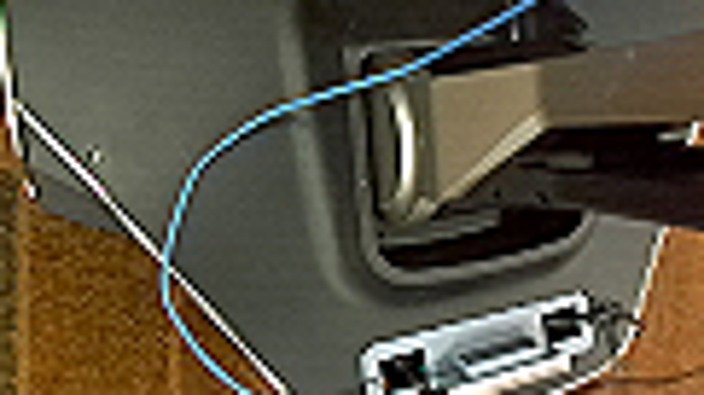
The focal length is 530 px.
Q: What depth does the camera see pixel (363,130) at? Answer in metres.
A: roughly 0.37 metres
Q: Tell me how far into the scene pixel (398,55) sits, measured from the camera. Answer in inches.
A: roughly 14 inches
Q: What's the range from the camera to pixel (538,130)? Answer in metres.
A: roughly 0.26 metres
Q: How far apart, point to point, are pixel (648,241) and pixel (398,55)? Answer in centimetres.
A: roughly 33 centimetres
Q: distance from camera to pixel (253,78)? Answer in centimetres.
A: roughly 39 centimetres
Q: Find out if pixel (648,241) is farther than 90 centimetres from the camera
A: nope
